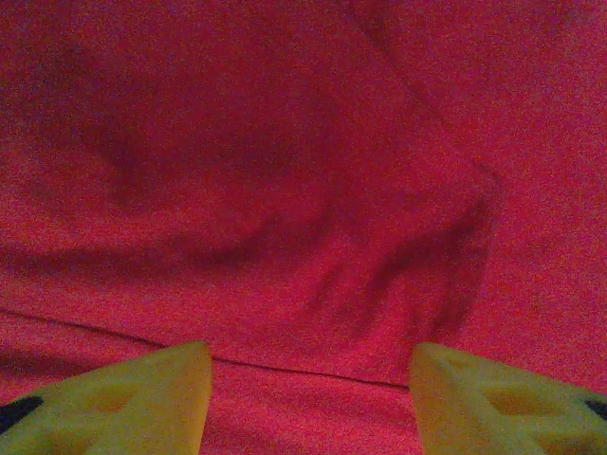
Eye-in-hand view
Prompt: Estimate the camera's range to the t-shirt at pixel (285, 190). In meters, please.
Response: 0.150 m

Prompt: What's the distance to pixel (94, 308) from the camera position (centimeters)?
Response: 13.7 cm

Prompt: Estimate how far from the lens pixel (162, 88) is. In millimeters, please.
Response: 133 mm

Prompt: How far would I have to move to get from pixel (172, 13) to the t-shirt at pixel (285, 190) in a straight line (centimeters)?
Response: 7.5 cm

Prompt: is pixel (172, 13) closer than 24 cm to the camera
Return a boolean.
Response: True

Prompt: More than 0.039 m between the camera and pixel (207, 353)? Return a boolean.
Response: True

